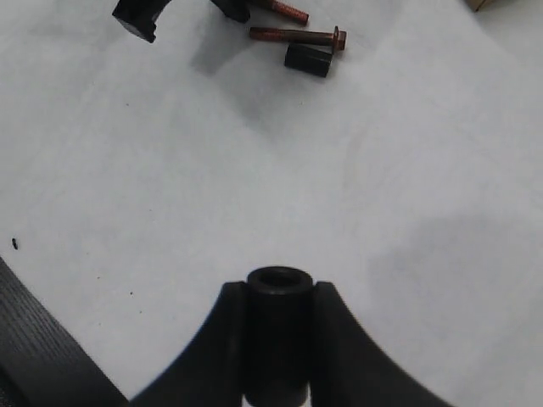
Report the depth value at the spot at pixel (374,349). Report lengths in m. 0.083 m, roughly.
Does the spot at pixel (515,30) lie beyond 0.72 m of the camera? nope
Identify whichever of the spot at pixel (379,205) and the spot at pixel (243,330) lies farther from the camera. The spot at pixel (379,205) is farther.
I want to know how far the spot at pixel (153,151) is from the camera. Report lengths in m. It's roughly 0.302 m from the lens.
depth of the spot at pixel (101,241)
Report lengths in m. Roughly 0.290 m.
Estimate how far from the lens the spot at pixel (365,21) is. Report lengths in m. Somewhere near 0.326 m.
